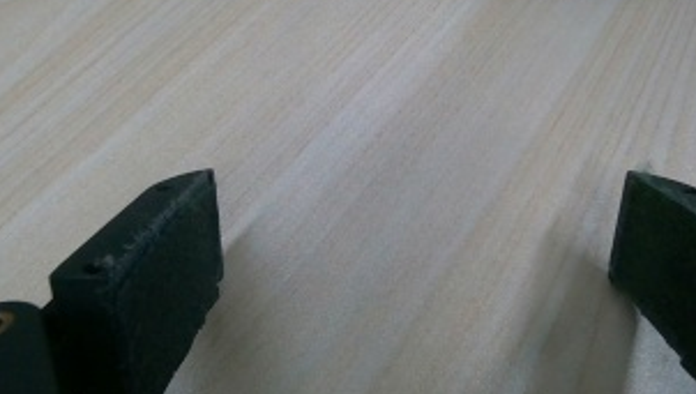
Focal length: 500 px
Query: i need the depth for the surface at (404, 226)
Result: 11 cm
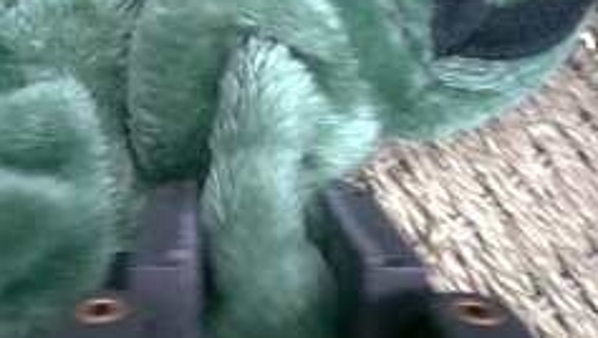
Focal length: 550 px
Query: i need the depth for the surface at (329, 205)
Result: 9 cm
